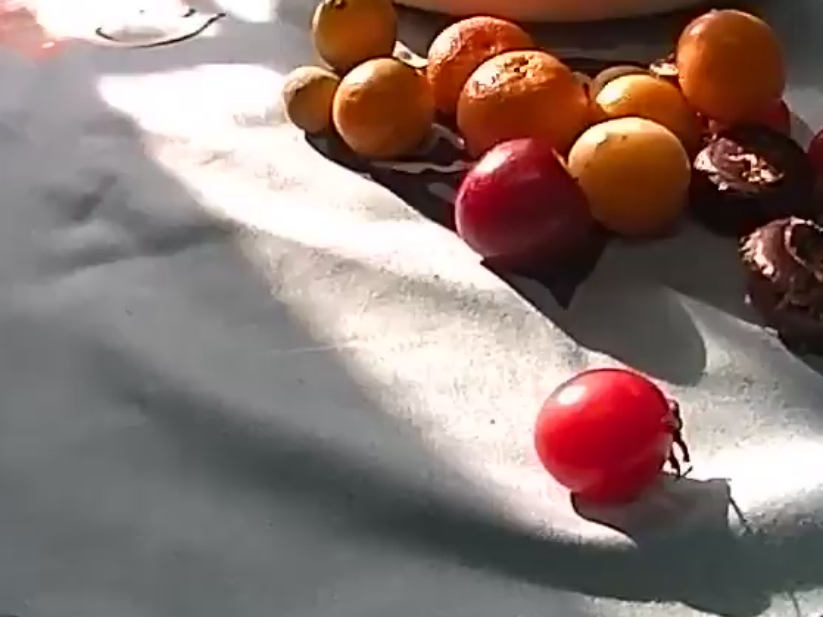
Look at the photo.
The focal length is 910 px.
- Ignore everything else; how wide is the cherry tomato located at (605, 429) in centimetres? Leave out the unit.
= 3.1
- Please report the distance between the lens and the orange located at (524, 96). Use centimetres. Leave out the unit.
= 29.2
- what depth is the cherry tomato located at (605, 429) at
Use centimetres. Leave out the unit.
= 19.5
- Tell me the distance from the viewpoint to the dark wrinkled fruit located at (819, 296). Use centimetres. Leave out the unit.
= 22.4
